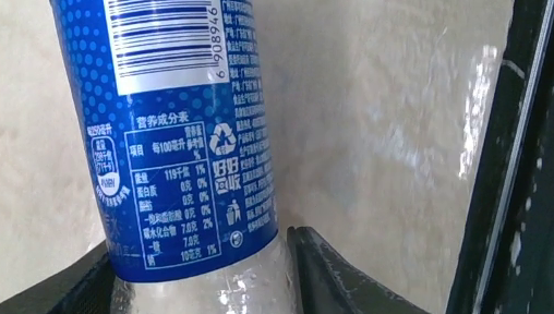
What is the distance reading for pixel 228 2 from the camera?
9.8cm

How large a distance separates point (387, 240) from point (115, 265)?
0.100m

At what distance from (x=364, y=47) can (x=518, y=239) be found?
8.2 cm

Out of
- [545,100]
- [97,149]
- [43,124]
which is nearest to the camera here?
[97,149]

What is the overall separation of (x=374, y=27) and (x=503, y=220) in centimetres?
7.8

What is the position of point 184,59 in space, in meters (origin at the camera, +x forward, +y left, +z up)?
(0.093, 0.019, 0.020)

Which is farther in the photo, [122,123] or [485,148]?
[485,148]

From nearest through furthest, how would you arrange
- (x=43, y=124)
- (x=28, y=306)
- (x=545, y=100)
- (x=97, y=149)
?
(x=28, y=306) → (x=97, y=149) → (x=545, y=100) → (x=43, y=124)

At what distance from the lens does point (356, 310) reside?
3.05 inches

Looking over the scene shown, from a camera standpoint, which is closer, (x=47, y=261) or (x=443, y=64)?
(x=443, y=64)

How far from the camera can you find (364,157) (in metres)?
0.166

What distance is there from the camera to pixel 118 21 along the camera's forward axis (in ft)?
0.295

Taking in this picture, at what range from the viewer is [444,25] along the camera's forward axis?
0.517 ft

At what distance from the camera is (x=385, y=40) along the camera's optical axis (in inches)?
6.30

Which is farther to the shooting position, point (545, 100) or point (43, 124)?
point (43, 124)

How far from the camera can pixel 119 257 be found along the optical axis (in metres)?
0.101

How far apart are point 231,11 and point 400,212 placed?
99 millimetres

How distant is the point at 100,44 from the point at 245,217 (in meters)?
0.047

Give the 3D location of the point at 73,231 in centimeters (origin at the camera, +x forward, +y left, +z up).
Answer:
(18.1, 8.1, -3.0)

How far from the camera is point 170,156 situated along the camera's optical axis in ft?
0.310

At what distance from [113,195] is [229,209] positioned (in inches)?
0.97

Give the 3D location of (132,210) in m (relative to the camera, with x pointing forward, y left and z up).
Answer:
(0.096, 0.030, -0.011)

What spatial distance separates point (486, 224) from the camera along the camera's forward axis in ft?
0.538
